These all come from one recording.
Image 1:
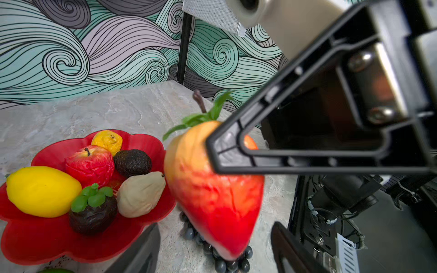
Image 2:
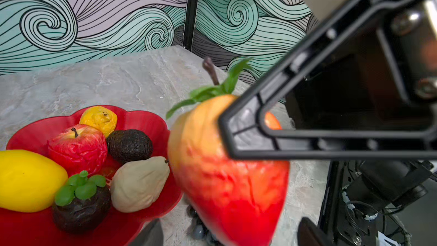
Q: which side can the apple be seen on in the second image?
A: left
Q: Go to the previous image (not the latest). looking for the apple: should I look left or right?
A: left
